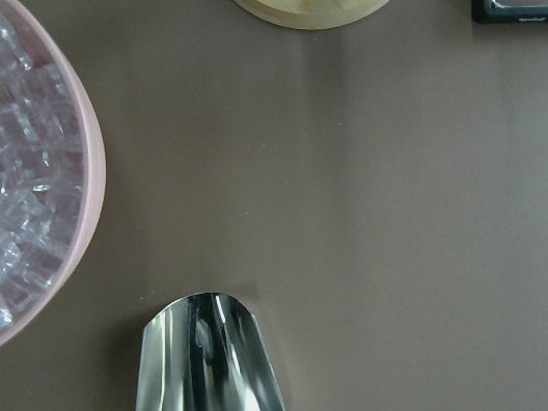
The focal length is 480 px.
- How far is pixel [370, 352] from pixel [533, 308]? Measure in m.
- 0.111 meters
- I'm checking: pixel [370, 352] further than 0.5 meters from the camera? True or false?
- False
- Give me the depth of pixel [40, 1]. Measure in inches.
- 12.2 inches
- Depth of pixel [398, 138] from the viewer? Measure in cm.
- 30.9 centimeters
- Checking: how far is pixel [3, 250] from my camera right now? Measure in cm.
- 25.2 centimeters
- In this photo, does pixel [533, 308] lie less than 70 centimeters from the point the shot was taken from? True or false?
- True
